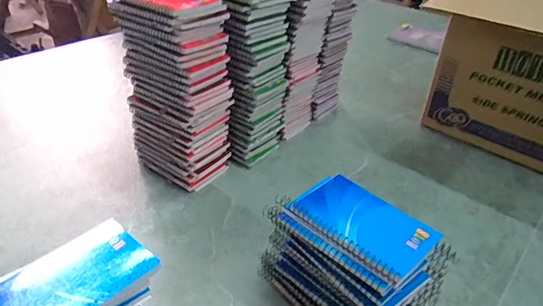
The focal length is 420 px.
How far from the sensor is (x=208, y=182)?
2.247 feet

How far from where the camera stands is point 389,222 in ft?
1.382

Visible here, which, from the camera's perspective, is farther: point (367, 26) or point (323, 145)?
point (367, 26)

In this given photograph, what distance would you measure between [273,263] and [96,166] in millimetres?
382

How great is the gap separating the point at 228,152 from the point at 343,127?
23.8 cm

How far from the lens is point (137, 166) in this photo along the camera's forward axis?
27.63 inches

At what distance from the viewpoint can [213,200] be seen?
653 millimetres

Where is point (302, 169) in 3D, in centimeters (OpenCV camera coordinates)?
(5.0, 2.7, 68.3)

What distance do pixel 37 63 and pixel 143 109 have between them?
582 mm

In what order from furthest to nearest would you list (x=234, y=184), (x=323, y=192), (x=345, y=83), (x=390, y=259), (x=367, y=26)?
(x=367, y=26) → (x=345, y=83) → (x=234, y=184) → (x=323, y=192) → (x=390, y=259)

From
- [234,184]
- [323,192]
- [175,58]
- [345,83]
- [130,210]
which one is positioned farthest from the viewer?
[345,83]

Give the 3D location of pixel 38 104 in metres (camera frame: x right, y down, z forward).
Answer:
(-0.485, -0.100, 0.865)

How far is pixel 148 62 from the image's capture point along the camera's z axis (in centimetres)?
59.5

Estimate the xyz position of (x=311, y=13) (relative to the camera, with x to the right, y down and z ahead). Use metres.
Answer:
(0.066, -0.228, 0.680)

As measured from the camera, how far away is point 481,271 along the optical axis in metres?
0.570

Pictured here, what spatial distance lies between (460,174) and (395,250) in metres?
0.426

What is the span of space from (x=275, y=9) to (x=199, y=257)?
0.377 metres

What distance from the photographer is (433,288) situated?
460mm

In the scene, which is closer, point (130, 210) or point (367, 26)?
point (130, 210)

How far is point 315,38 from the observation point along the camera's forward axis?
2.439 ft

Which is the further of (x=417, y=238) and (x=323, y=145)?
(x=323, y=145)

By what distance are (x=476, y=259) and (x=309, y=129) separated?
15.08 inches

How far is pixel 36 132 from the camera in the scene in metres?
0.784
